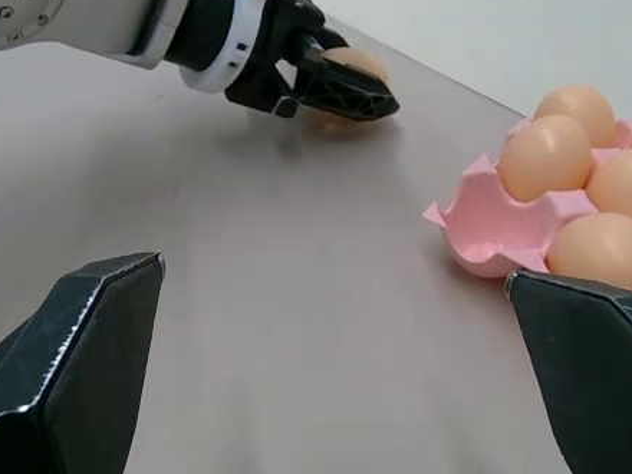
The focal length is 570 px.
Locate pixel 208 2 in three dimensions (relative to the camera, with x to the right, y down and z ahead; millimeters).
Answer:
(-49, -107, 257)

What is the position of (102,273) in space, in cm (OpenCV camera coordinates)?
(-3.0, 0.5, 7.8)

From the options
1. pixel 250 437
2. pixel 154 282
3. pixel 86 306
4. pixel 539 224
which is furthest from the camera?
pixel 539 224

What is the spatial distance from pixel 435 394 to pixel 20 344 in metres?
0.174

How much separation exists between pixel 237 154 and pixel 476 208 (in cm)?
13.1

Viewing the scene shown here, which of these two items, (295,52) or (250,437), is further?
(295,52)

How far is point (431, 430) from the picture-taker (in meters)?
0.200

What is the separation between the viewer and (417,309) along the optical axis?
24.0 cm

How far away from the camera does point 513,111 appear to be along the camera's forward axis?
361mm

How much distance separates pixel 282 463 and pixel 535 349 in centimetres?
11.6

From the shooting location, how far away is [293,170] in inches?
12.13

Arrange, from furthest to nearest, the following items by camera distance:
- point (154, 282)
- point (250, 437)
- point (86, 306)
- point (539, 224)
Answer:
point (539, 224) → point (250, 437) → point (154, 282) → point (86, 306)

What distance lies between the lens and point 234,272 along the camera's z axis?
0.816 feet

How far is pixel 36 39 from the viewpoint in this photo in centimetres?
22.5

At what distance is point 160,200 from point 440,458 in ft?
0.574

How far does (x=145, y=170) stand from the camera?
0.295m

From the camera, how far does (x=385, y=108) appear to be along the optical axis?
1.054 feet

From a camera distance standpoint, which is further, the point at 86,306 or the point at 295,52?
the point at 295,52

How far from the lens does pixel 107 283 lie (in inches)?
2.94

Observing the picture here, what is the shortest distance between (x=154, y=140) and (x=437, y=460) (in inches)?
8.71

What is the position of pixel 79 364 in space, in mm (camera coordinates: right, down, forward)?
(-27, 14, 63)

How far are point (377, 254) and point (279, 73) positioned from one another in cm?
10.7

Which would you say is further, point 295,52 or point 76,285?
point 295,52
